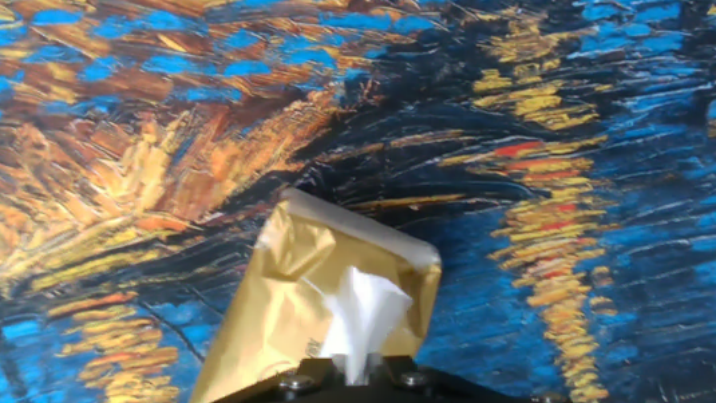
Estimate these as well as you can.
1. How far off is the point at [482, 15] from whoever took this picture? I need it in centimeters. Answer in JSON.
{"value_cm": 30.0}
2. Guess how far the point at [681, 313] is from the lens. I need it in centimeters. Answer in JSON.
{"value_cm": 34.1}
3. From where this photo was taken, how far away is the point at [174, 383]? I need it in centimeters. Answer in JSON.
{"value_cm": 33.3}
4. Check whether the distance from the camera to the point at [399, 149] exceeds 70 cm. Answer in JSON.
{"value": false}
